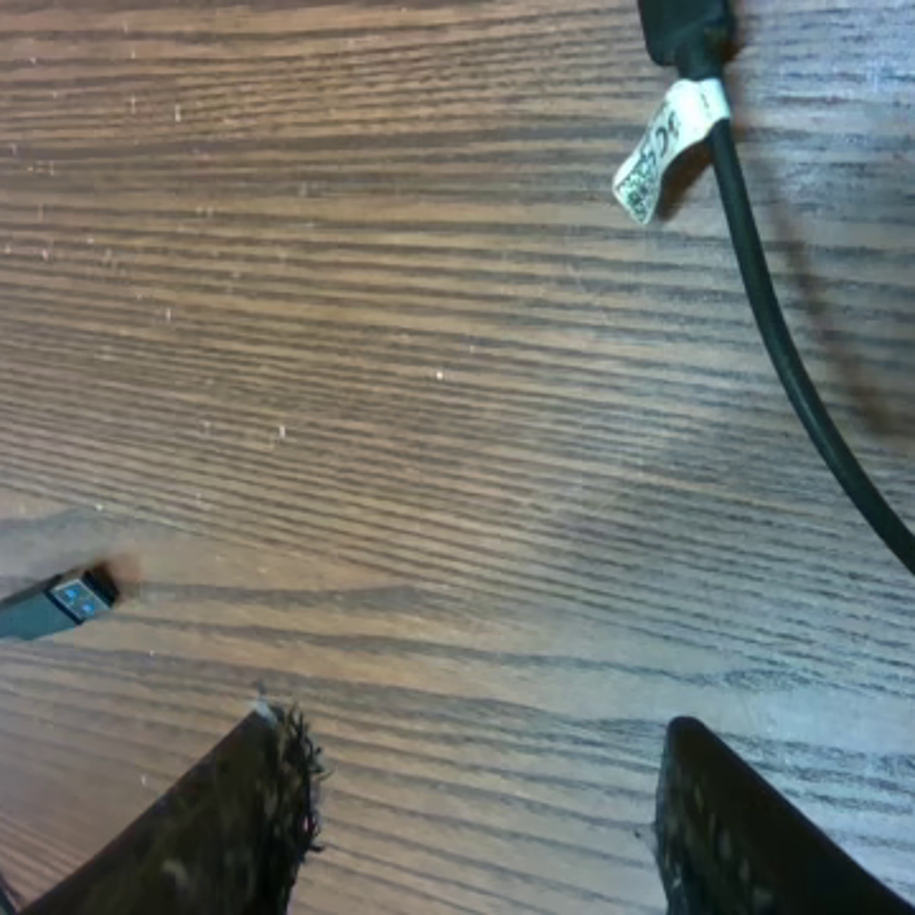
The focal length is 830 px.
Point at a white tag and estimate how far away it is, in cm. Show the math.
Location: (690, 113)
Opposite edges: (621, 205), (715, 79)
Size in pixels = √((715 - 621)² + (205 - 79)²) = 157 px
True size ≈ 2.3 cm
Depth = focal length × true size / size in pixels = 830 × 2.3 / 157 = 12.2 cm
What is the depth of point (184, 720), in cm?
22.2
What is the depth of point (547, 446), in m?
0.154
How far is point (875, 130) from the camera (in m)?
0.118
